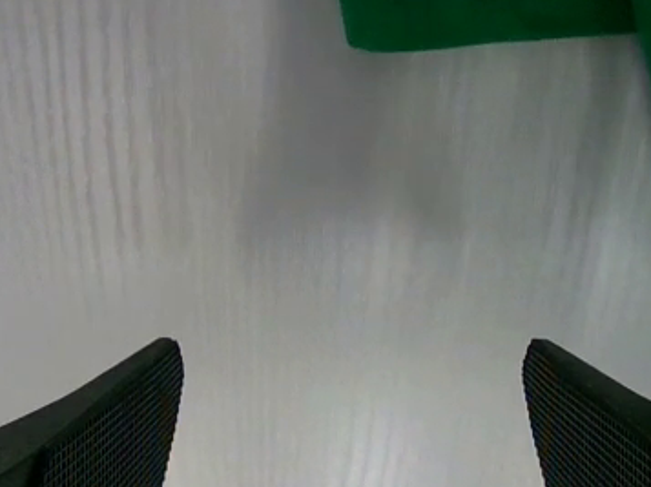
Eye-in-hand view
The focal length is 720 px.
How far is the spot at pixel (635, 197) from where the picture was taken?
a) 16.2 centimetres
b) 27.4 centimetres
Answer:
a
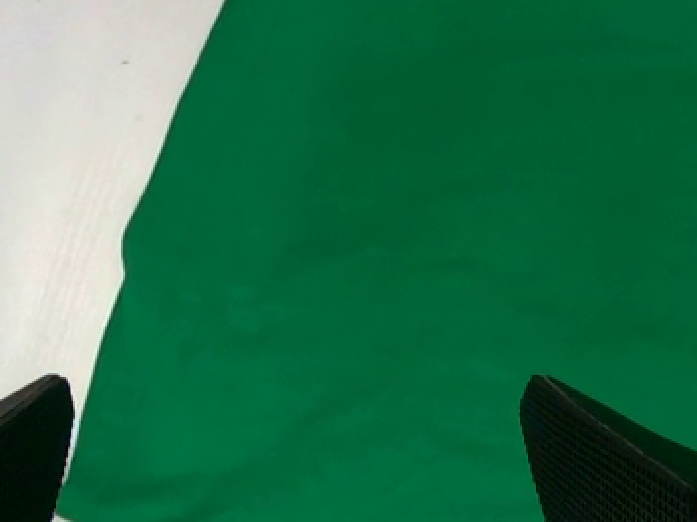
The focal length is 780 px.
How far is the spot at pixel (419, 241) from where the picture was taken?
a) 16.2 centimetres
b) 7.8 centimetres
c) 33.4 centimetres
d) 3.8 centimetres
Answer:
c
